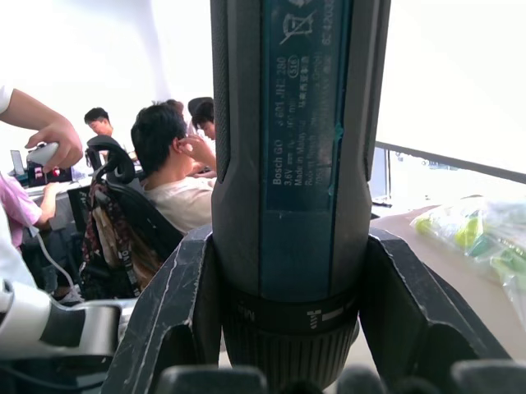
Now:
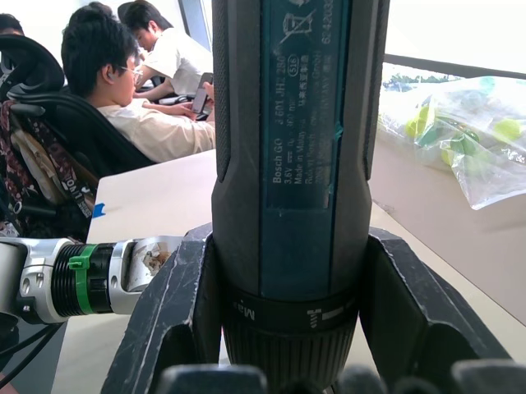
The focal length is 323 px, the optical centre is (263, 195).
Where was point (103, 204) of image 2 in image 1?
hidden
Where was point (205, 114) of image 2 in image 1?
hidden
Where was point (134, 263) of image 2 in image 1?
hidden
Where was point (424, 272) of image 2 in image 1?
on the gripper
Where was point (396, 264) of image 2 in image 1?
on the gripper
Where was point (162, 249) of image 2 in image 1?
hidden
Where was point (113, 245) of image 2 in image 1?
hidden
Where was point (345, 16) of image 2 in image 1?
on the gripper
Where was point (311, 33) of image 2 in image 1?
on the gripper
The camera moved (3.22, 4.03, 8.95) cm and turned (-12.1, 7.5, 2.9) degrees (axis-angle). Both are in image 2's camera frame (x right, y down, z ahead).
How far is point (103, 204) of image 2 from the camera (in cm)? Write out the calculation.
Match in image 1: hidden, so can't triangulate
Estimated depth ≈ 54.4 cm
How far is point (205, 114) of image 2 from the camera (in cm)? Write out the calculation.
Match in image 1: hidden, so can't triangulate
Estimated depth ≈ 135.1 cm
